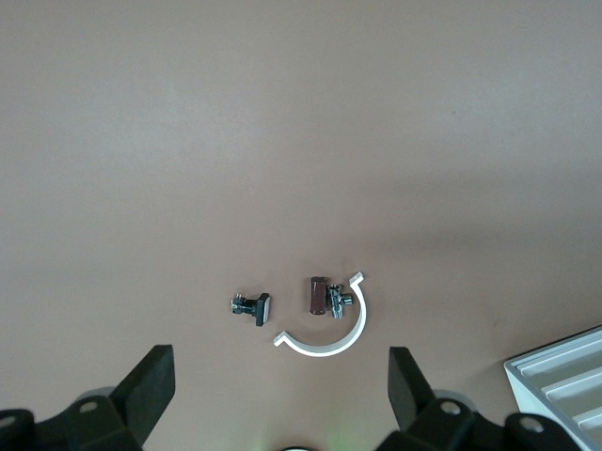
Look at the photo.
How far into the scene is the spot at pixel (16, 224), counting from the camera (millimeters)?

621mm

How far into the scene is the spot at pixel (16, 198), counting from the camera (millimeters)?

612mm

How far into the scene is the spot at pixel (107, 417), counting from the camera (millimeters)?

99mm

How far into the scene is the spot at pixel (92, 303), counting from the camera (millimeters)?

653mm

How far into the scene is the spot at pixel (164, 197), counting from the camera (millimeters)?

612mm

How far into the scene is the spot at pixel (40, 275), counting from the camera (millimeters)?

641mm

